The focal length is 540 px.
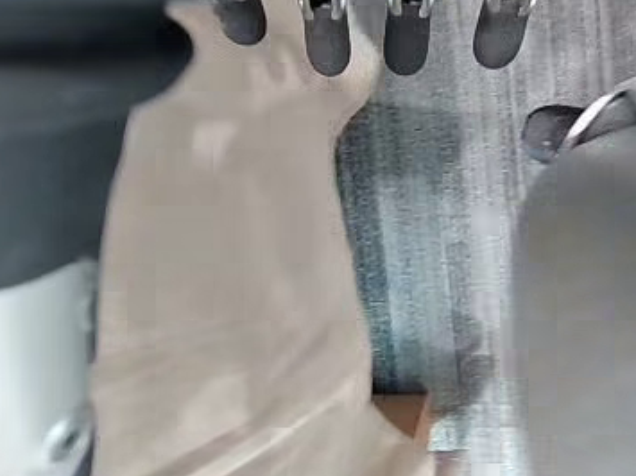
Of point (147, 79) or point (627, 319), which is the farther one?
point (627, 319)

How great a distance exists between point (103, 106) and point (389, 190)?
22.13 inches

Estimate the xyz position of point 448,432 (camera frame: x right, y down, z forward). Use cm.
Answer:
(15.4, 22.6, 63.7)

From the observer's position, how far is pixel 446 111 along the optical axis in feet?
1.881

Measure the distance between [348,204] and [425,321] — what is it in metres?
0.160

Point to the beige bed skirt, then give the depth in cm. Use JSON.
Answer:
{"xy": [244, 340], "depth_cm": 27.4}

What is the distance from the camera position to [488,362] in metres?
0.610

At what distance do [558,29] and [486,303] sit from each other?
0.999ft

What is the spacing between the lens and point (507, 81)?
1.806 ft

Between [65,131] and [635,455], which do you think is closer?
[65,131]

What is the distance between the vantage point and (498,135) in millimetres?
562

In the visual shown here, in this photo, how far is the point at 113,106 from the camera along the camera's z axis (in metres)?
0.055

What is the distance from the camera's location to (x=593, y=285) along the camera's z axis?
11.5 cm

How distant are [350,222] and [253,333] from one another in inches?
14.03

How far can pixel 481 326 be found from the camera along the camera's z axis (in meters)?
0.605

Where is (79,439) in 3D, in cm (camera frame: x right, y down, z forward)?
(-2.9, 2.5, 7.2)

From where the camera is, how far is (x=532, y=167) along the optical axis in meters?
0.557

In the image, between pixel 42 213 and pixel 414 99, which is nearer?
pixel 42 213
